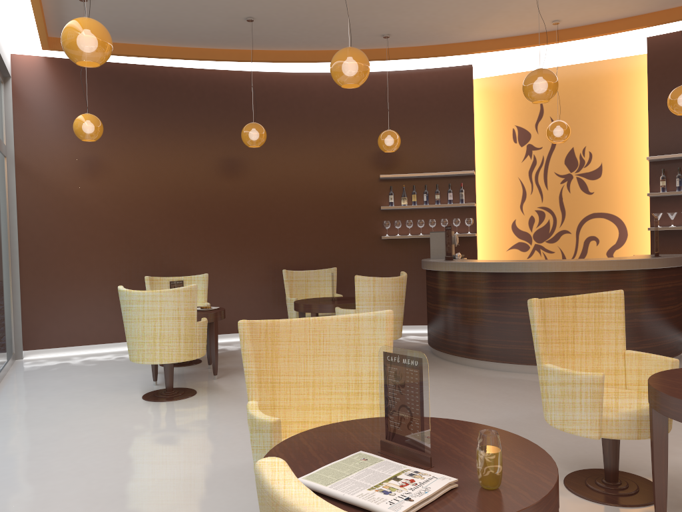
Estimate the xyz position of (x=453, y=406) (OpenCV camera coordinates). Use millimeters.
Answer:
(901, 1205, 4740)

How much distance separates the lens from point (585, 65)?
8430 millimetres

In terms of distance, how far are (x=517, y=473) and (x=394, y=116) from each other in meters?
7.40

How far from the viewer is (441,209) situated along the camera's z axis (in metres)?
8.51

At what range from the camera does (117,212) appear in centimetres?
781

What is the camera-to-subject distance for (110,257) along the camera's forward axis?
7789 millimetres

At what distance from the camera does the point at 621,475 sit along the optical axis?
3.26 metres

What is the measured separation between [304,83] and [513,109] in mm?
3147

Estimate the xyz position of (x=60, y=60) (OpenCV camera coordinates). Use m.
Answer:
(-3.58, -2.50, 7.54)

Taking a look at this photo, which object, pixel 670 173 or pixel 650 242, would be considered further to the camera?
pixel 650 242

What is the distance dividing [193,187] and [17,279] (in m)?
2.47

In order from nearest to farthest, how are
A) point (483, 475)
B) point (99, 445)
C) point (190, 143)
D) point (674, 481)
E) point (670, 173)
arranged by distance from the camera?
point (483, 475) → point (674, 481) → point (99, 445) → point (670, 173) → point (190, 143)

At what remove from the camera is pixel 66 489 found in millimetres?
3324

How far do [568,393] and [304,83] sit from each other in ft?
21.7

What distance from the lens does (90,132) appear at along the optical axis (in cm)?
616

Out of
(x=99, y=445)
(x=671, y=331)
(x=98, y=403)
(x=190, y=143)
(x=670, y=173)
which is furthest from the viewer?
(x=190, y=143)

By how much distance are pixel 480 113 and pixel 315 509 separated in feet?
29.5

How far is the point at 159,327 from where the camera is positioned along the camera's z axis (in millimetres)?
5004

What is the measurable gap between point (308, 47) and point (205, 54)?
1381 millimetres

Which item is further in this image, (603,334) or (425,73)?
(425,73)

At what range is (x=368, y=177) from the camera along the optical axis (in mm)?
8602

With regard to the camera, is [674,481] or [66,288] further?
[66,288]

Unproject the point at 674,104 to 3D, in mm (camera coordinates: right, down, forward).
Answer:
(3249, -1477, 5757)
